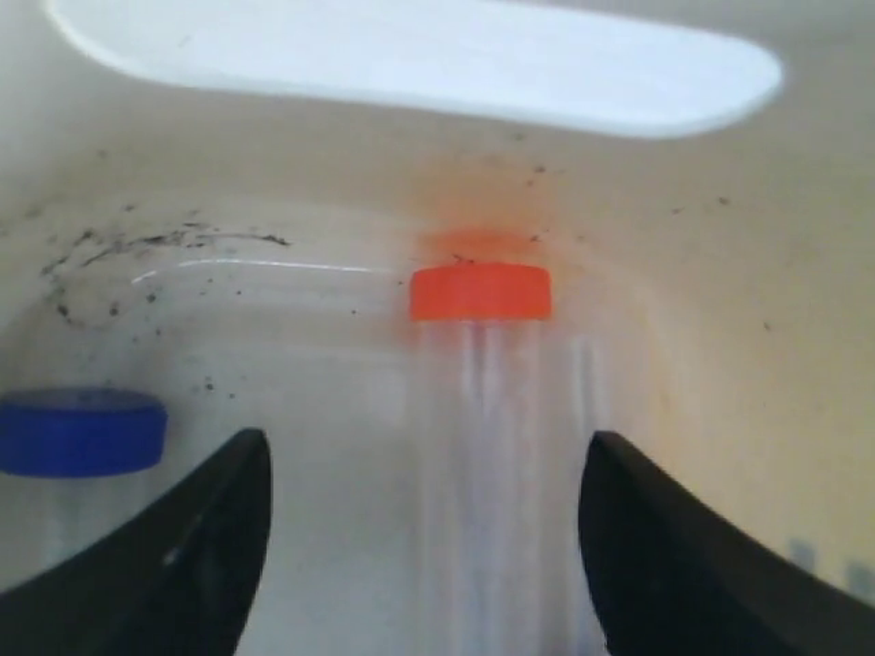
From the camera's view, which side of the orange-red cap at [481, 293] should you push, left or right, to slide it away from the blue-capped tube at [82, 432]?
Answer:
Left.
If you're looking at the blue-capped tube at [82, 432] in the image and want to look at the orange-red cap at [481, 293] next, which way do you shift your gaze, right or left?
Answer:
Right.
